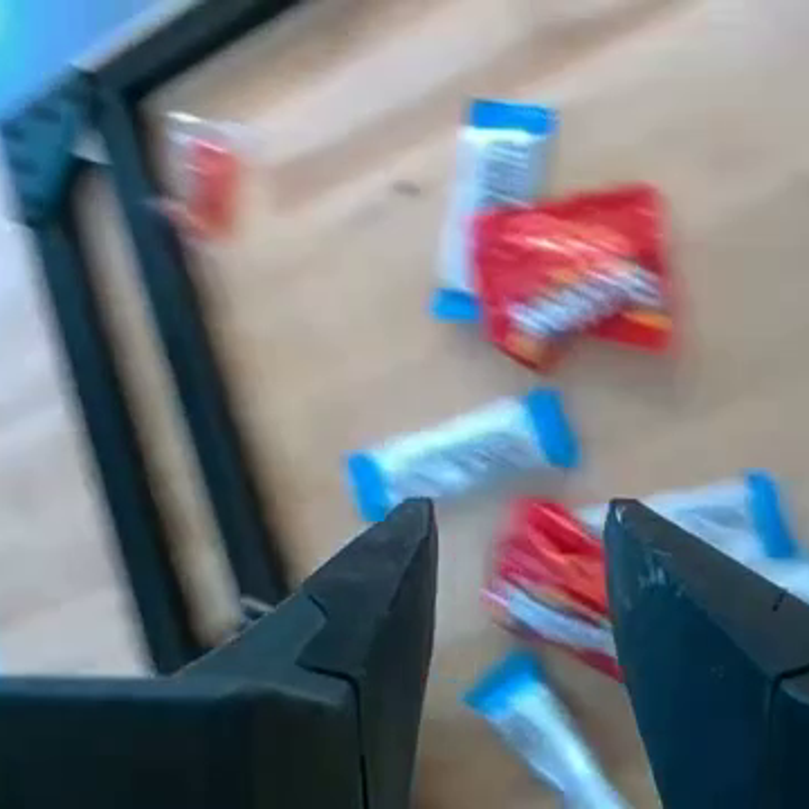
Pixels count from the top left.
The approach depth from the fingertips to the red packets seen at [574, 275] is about 20.0 cm.
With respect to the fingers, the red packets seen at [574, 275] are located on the right.
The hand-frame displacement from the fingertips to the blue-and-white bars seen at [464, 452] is 1.0 cm left, 6.5 cm down and 18.4 cm forward.
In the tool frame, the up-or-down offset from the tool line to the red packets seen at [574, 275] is 0.6 cm up.
